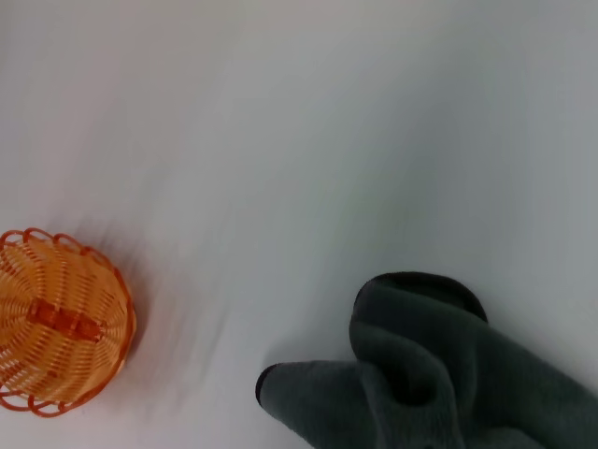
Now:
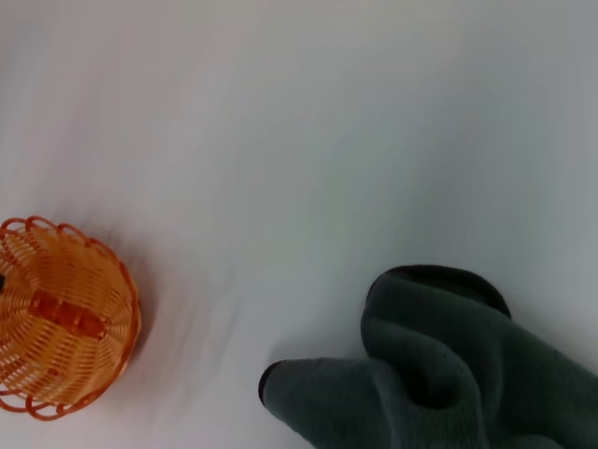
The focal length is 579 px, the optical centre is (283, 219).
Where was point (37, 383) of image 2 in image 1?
[38, 385]
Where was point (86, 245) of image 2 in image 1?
[81, 253]
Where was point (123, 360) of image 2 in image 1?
[120, 359]
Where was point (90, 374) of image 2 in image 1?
[87, 375]
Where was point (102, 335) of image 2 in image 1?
[98, 337]
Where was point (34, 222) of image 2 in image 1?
[31, 233]
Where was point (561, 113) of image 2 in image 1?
[519, 123]
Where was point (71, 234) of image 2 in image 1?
[67, 243]
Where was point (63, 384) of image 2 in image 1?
[61, 385]
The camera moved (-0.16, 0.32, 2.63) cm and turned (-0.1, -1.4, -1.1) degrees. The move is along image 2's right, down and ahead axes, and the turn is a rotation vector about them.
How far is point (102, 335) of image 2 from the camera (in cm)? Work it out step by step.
Same point in image 1: (98, 337)
Lens distortion: small
With the camera's turn undone = (98, 337) rotated by (0.1, 1.4, 1.1) degrees = (111, 332)
Parallax in x = 111 - 102 = 9 px, too small to triangulate
Depth ~ 37.6 cm
